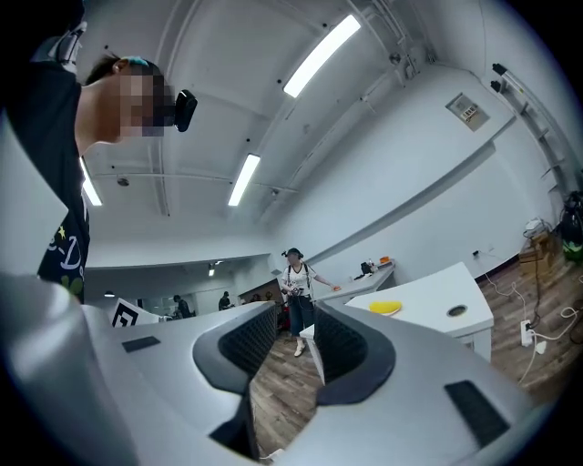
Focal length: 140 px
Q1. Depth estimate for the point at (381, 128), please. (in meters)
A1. 1.68

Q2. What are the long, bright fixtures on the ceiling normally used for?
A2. Illuminating the room.

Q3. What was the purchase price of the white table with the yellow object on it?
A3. The price of the table cannot be determined from the photo.

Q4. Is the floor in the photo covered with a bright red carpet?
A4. No, the floor has a wood-like surface.

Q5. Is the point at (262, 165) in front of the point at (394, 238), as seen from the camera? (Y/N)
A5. N

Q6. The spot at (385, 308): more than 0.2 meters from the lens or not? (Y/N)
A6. Y

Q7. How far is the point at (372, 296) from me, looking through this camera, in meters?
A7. 0.84

